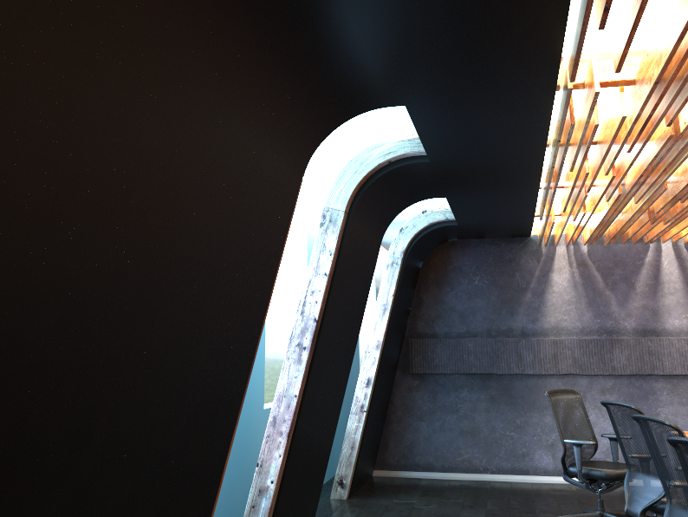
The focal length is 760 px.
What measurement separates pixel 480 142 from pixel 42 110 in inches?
149

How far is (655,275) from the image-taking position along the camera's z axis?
33.3 feet

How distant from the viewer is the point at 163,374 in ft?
11.2

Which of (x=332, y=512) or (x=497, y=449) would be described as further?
(x=497, y=449)

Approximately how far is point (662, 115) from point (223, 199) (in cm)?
260

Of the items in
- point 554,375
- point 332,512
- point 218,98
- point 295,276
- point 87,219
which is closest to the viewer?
point 87,219

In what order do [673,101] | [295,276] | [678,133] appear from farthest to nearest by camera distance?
[295,276]
[678,133]
[673,101]

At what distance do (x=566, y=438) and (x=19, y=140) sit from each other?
6549 millimetres

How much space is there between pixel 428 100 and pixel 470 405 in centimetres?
676

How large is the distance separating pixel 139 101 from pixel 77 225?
49 cm

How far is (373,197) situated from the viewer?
252 inches

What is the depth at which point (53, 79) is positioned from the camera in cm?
214

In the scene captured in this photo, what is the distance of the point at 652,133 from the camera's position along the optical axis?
15.6 feet

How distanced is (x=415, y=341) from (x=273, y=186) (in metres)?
6.81

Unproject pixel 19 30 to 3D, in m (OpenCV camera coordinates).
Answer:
(-0.87, -0.60, 1.95)

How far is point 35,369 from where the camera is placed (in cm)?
248

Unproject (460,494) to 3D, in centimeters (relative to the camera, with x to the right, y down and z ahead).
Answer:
(132, 265, 932)

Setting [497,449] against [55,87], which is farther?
[497,449]

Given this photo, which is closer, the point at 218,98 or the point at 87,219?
the point at 87,219

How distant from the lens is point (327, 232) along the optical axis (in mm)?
5983

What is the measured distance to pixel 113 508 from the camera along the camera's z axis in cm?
328

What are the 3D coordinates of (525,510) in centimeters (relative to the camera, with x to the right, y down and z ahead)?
(187, 256, 850)

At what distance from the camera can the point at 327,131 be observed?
4560 millimetres
